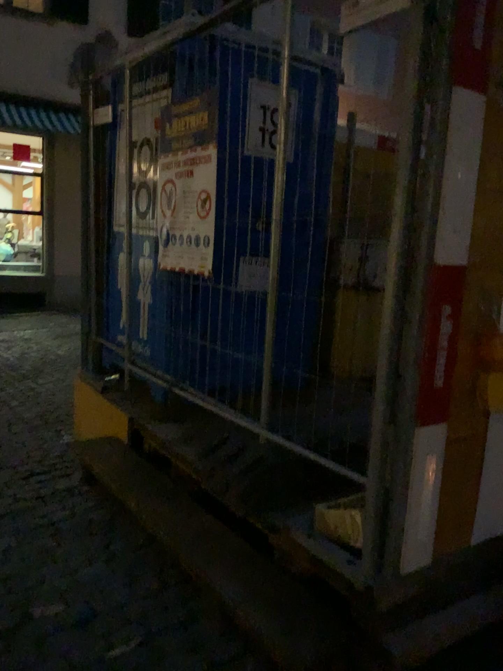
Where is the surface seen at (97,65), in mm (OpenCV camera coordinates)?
(-1056, -1806, 3814)

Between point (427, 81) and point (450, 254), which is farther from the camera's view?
point (450, 254)

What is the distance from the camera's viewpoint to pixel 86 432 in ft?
12.5

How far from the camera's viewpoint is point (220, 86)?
309cm

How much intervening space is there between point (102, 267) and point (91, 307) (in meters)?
0.35

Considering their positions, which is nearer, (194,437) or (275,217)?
(275,217)

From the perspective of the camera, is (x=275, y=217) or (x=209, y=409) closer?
(x=275, y=217)

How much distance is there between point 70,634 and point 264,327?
54.0 inches

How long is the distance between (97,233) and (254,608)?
3043mm

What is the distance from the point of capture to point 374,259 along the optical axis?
13.4 feet

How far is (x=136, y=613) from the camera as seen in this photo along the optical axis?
2160 millimetres

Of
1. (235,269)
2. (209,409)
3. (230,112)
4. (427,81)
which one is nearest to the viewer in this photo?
(427,81)

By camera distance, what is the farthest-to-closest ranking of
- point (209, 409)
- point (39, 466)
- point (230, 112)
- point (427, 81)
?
1. point (39, 466)
2. point (230, 112)
3. point (209, 409)
4. point (427, 81)

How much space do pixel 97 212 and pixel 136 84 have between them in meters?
1.01

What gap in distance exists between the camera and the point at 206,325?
311 cm

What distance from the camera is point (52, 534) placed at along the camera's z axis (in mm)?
2797

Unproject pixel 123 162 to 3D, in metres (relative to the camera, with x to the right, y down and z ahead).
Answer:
(-0.86, -1.12, 3.76)

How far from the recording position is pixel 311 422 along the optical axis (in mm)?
3014

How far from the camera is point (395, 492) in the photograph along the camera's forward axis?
1789 millimetres

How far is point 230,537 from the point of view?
7.89ft

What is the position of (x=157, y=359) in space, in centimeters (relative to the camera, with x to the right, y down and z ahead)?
(-59, 19, 348)

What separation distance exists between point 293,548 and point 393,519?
58 centimetres

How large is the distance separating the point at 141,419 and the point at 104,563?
3.27 feet
